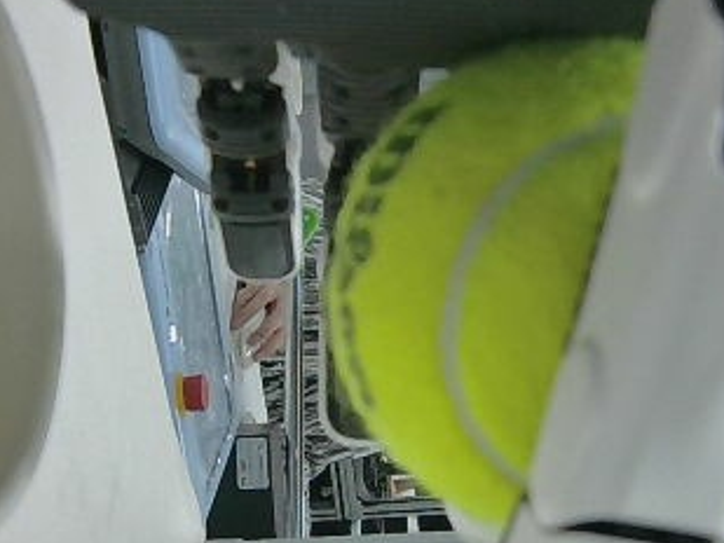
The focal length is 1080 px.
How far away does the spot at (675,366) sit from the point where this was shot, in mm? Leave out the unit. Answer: 82
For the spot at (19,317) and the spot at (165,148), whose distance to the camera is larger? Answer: spot at (165,148)
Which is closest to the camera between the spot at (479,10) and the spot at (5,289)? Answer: spot at (479,10)
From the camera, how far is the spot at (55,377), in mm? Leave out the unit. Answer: 196
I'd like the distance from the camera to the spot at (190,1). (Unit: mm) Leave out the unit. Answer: 95
